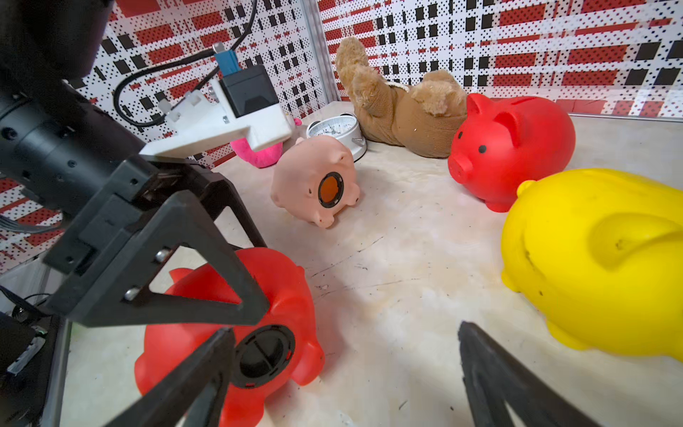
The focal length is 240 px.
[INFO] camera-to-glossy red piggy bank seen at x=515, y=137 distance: 0.222m
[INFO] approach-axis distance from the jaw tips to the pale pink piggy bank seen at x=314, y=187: 0.201m
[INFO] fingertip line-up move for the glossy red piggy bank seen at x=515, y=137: right: 0.158m, then up: 0.045m
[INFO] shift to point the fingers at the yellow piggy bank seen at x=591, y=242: right: 0.138m, then up: 0.013m
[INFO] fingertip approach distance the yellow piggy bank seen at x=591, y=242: 0.050m
